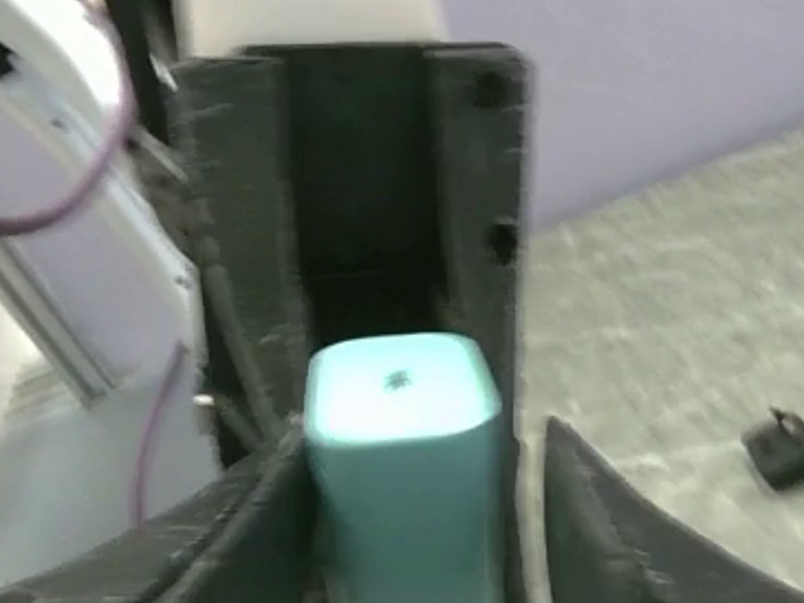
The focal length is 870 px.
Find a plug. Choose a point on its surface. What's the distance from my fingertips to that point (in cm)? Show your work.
Where the fingertips would meet: at (426, 444), depth ≈ 14.9 cm
Plug: at (789, 452), depth ≈ 46.4 cm
Forward = object depth - fingertip depth = 46.4 - 14.9 = 31.5 cm
Right of the fingertips ≈ 18.4 cm
Down from the fingertips ≈ 4.4 cm
Total distance = sqrt(forward^2 + right^2 + down^2) = sqrt(31.5^2 + 18.4^2 + 4.4^2) = 36.7 cm
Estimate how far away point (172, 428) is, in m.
0.748
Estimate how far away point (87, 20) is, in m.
0.362
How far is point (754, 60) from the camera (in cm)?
79.3
